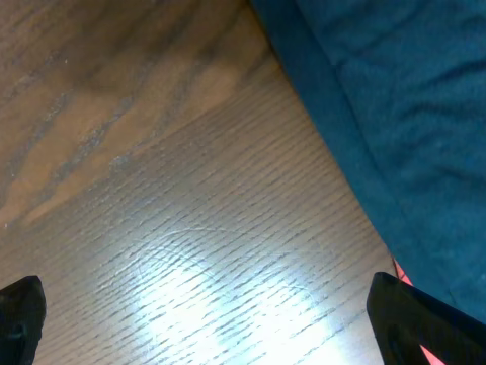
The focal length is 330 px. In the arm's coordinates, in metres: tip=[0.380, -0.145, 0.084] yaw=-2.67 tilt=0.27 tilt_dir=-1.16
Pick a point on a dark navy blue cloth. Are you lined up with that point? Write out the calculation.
Dark navy blue cloth: pixel (407, 70)
Where the gripper would land: (201, 215)
Error right in the picture ≈ 0.101 m
Error up in the picture ≈ 0.077 m
Picture right, in the arm's axes = (cos(yaw), sin(yaw)) = (cos(-2.67), sin(-2.67)) = (-0.891, -0.454)
Picture up, in the arm's axes = (-sin(yaw), cos(yaw)) = (0.454, -0.891)
Move = error right · picture right + error up · picture up = 0.101 · (-0.891, -0.454) + 0.077 · (0.454, -0.891) = (-0.055, -0.114) m
Target = tip + move = (0.380, -0.145) + (-0.055, -0.114) = (0.325, -0.259) m
Length of the move = √((-0.055)² + (-0.114)²) = 0.127 m
Lined up (within 0.02 m)? 0.127 ≥ 0.02, so no
